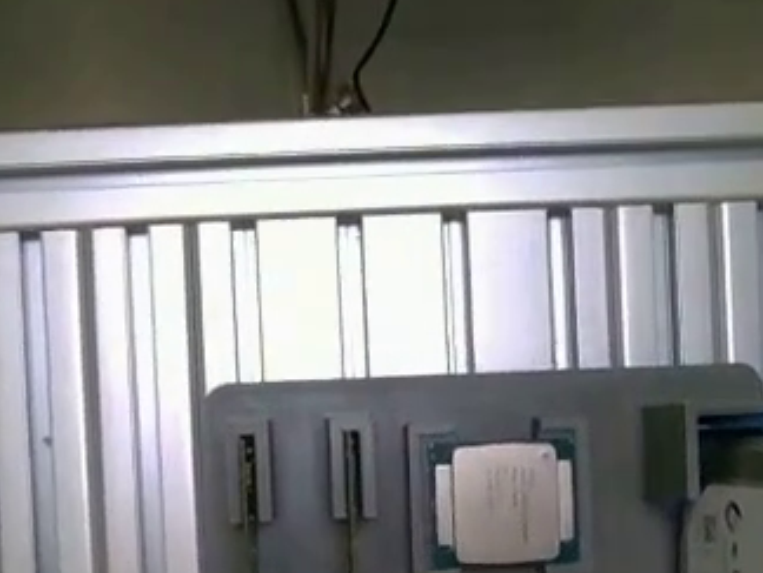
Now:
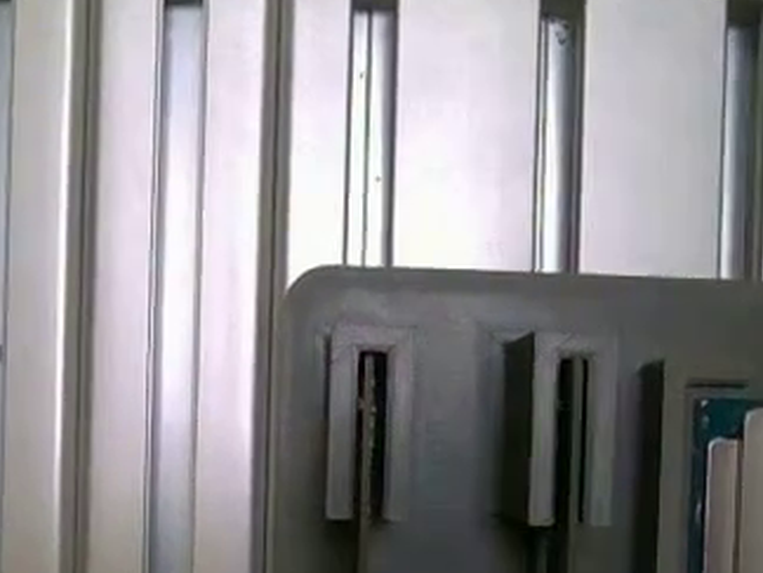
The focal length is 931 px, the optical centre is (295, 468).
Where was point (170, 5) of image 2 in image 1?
[130, 242]
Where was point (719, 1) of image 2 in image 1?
[437, 215]
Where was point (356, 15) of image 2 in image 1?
[234, 238]
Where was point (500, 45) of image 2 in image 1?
[315, 250]
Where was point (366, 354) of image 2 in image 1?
[241, 437]
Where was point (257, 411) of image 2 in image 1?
[194, 465]
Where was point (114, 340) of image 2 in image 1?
[112, 431]
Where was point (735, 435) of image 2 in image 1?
[449, 462]
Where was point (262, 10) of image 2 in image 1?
[181, 241]
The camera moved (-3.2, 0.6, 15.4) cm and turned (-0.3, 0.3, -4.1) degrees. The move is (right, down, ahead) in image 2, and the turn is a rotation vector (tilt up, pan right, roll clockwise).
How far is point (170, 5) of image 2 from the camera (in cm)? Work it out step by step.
Same point in image 1: (130, 242)
Lens distortion: small
With the camera's turn undone = (130, 242) rotated by (0.3, -0.3, 4.1) degrees = (142, 225)
Shift in y = 225 - 5 = 220 px
Pixels from centre = 225 - 468 = -243 px
Depth = (focal length * move down - pixels from centre * move ahead) / shift = (931 * 0.6 - (-243) * 15.4) / 220 = (558.6 - (-3742.2)) / 220 = 4300.8 / 220 = 19.5 cm
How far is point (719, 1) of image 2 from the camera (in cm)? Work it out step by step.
Same point in image 1: (437, 215)
Lens distortion: small
With the camera's turn undone = (437, 215) rotated by (0.3, -0.3, 4.1) degrees = (450, 221)
Shift in x = 450 - 719 = -269 px
Pixels from centre = 450 - 295 = 155 px
Depth = (focal length * move right - pixels from centre * move ahead) / shift = (931 * (-3.2) - 155 * 15.4) / (-269) = (-2979.2 - 2387) / (-269) = -5366.2 / (-269) = 19.9 cm
